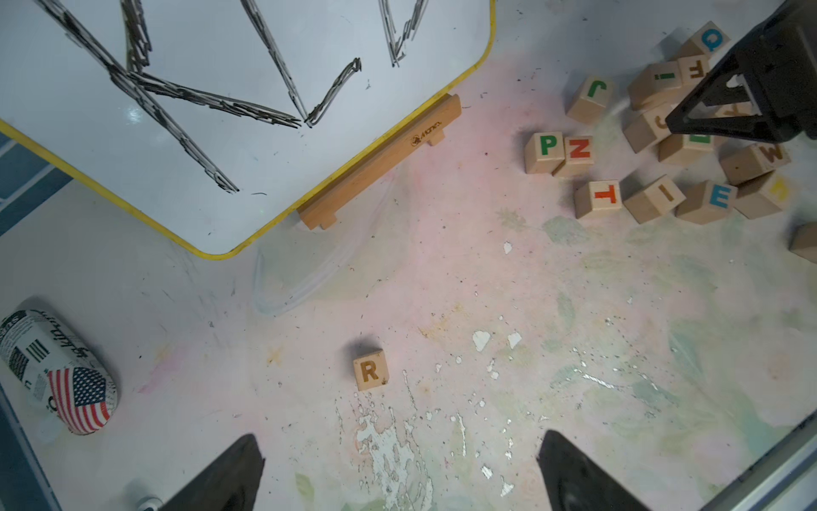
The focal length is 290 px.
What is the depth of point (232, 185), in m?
0.243
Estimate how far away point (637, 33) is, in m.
0.334
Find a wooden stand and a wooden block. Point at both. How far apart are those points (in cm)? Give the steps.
Wooden stand: at (424, 130), depth ~ 28.0 cm
Wooden block: at (707, 205), depth ~ 28.2 cm
Difference in the image plane ~ 28.8 cm
Depth difference = 28.2 - 28.0 = 0.2 cm
Distance = sqrt(difference in the image plane**2 + depth difference**2) = sqrt(28.8**2 + 0.2**2) = 28.8 cm
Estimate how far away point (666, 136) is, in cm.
29.4
